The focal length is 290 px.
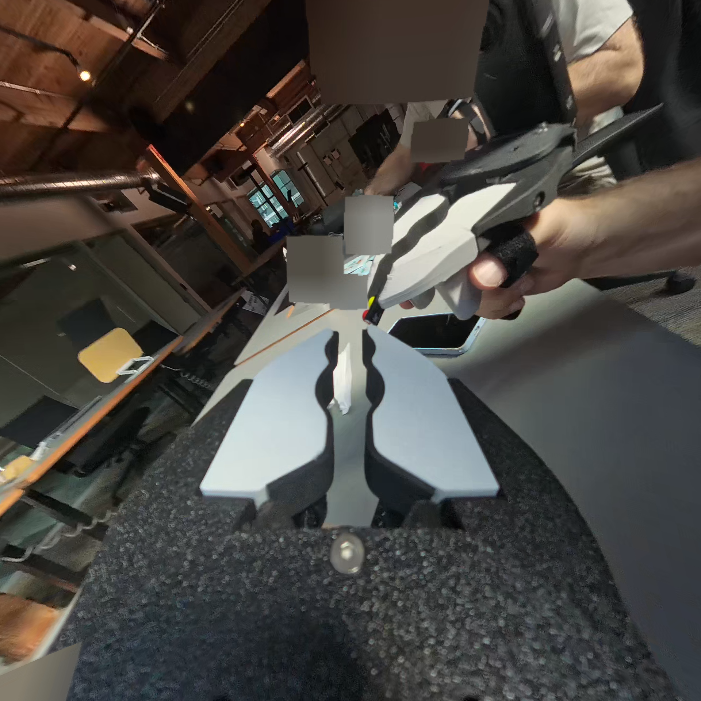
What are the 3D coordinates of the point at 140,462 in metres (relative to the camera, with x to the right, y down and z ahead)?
(-1.761, 0.933, 2.461)

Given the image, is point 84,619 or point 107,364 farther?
point 107,364

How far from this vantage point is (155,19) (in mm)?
3381

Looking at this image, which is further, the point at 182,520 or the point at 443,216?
the point at 443,216

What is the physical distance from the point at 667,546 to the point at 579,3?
0.897 m

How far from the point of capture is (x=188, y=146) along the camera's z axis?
4.404 m

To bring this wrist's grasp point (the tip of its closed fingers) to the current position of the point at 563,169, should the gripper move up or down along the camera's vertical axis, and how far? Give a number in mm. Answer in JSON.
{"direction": "up", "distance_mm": 85}

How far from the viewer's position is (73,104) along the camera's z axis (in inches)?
139.13

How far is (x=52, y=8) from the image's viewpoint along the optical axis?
2585 mm

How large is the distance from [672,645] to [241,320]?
523.7 centimetres

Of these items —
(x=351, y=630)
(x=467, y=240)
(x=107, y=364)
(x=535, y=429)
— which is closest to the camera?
(x=351, y=630)

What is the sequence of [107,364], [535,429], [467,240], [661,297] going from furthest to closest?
[107,364]
[661,297]
[535,429]
[467,240]

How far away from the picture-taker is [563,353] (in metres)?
0.271

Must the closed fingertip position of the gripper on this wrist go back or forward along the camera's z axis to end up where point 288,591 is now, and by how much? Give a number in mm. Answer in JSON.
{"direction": "back", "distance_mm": 99}

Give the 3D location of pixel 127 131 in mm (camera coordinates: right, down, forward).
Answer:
(-3203, -3145, 4233)

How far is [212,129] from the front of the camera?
4.286m

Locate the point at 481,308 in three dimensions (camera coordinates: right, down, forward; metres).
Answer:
(0.102, -0.033, 0.229)

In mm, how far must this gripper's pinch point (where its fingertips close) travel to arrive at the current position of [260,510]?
96

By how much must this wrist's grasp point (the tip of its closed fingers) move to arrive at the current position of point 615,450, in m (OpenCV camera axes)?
(0.175, 0.075, 0.050)

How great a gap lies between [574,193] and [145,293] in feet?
19.069

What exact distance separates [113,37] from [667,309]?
542.9cm

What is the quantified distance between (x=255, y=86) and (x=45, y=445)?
15.795ft

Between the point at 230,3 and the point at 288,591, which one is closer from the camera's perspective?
the point at 288,591

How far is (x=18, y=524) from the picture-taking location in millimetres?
3495

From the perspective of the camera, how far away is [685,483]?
164mm

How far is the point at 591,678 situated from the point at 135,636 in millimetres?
61

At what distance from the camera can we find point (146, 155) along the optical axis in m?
4.397
